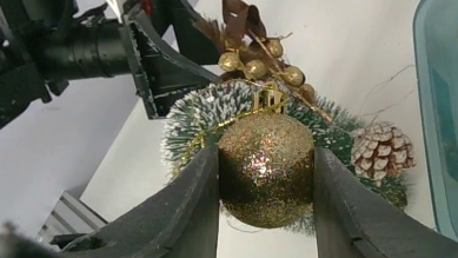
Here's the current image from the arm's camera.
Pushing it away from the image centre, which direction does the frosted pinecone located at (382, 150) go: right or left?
Right.
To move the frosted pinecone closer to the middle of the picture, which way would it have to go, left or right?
Left.
